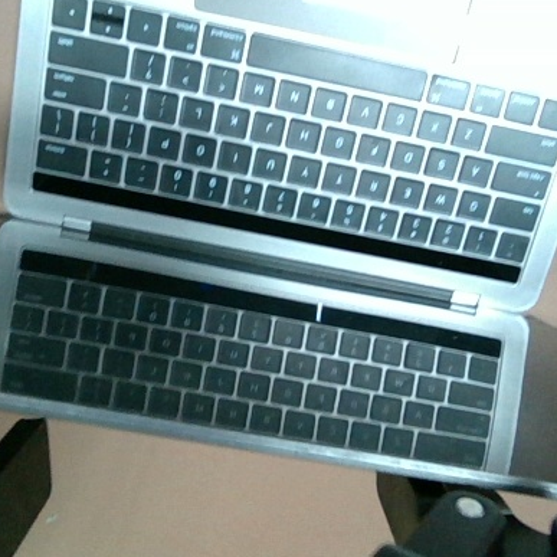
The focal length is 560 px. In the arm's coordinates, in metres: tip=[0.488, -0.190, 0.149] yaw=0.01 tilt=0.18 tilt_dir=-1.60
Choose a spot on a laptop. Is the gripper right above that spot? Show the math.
Laptop: pixel (311, 95)
Where the gripper would land: (231, 271)
Error right in the image: about 0.043 m
Error up in the image: about 0.087 m
Image right, in the arm's axes = (cos(yaw), sin(yaw)) = (cos(0.01), sin(0.01)) = (1.000, 0.010)
Image up, in the arm's axes = (-sin(yaw), cos(yaw)) = (-0.010, 1.000)
Move = error right * image right + error up * image up = 0.043 * (1.000, 0.010) + 0.087 * (-0.010, 1.000) = (0.042, 0.087) m
Target = tip + move = (0.488, -0.190) + (0.042, 0.087) = (0.530, -0.103) m
Distance to move = sqrt(0.042^2 + 0.087^2) = 0.097 m
Lined up (within 0.02 m)? 0.097 >= 0.02, so no
